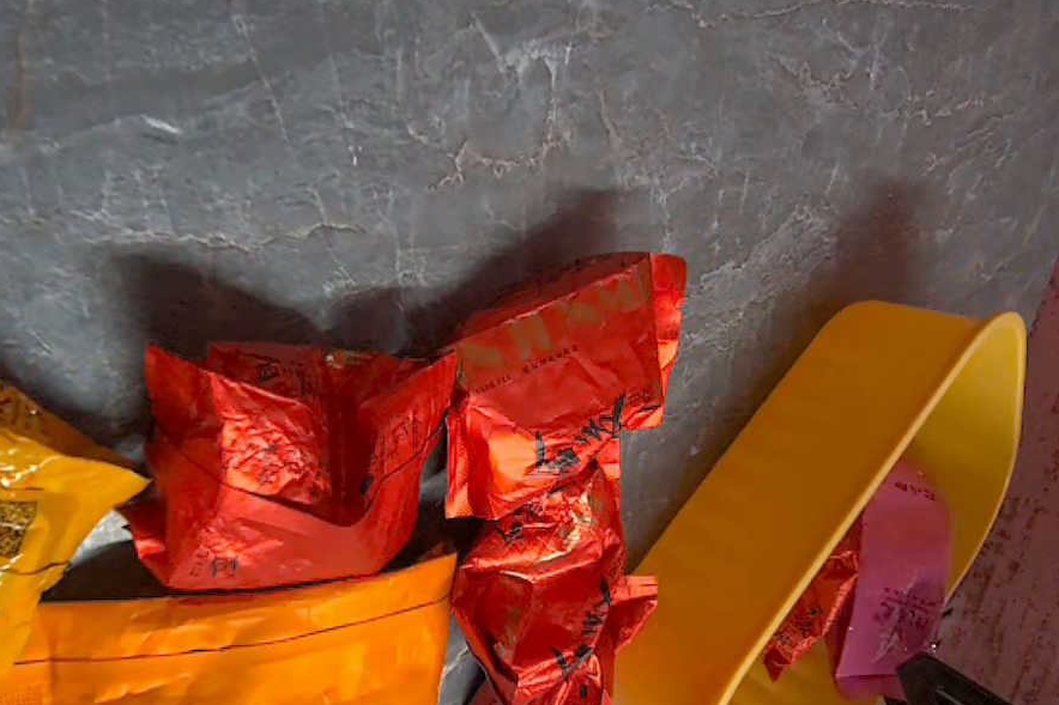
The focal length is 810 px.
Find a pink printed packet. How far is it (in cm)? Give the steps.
Pixel: (906, 517)
Edge pixels: (881, 697), (915, 470)
Span in the image = √((915 − 881)² + (697 − 470)²) = 230 px
Actual span ≈ 10.8 cm
Depth = focal length × actual span ÷ span in the image = 810 × 10.8 ÷ 230 = 38.0 cm
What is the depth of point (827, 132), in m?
0.323
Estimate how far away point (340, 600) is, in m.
0.211
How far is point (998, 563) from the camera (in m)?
0.652
